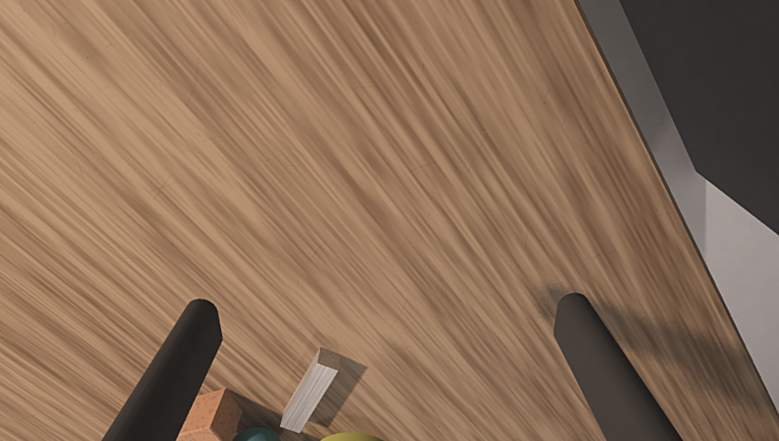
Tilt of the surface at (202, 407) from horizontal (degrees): 90
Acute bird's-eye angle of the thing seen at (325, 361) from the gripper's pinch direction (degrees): 63
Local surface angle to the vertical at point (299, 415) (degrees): 90
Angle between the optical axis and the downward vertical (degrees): 29
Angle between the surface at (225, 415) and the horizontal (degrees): 90
